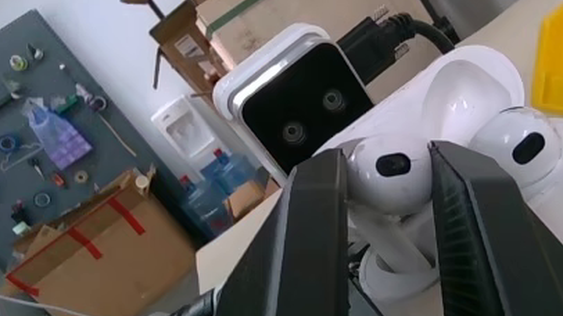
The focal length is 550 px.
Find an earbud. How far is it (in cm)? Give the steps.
Location: (522, 139)
Endpoints: (492, 119), (553, 168)
Span in the image = √((553 − 492)² + (168 − 119)²) = 78 px
Real span ≈ 1.6 cm
Distance = focal length × real span / span in the image = 550 × 1.6 / 78 = 11.3 cm
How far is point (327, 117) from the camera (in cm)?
18.7
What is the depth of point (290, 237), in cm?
6.8
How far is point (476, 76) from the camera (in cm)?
12.0
